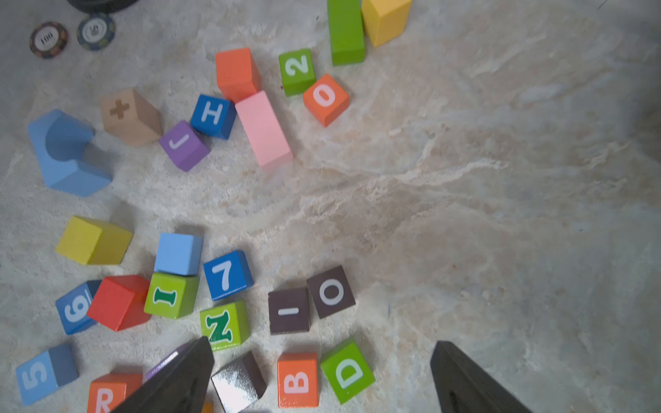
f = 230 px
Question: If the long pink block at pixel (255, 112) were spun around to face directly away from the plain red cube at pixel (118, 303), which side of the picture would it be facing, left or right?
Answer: Right.

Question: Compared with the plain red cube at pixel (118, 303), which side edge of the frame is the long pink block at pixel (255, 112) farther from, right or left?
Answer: Left.

